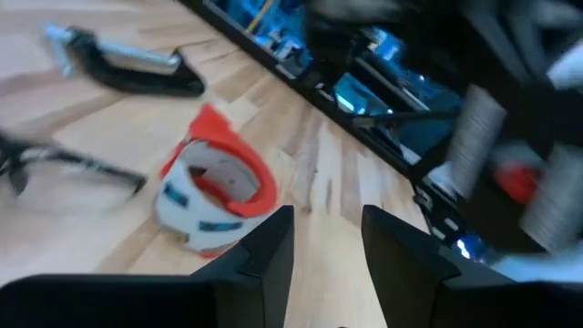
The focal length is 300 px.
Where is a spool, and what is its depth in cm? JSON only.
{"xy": [217, 190], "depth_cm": 29.3}
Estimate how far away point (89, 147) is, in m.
0.244
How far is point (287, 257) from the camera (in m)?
0.084
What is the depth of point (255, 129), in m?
0.447
